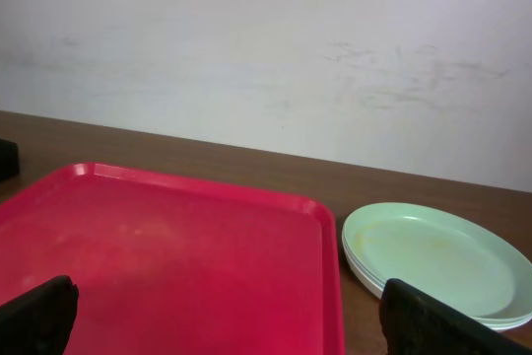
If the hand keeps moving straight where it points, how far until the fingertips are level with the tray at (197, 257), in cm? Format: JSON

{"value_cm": 21.7}

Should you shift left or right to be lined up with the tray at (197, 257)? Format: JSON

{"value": "left"}

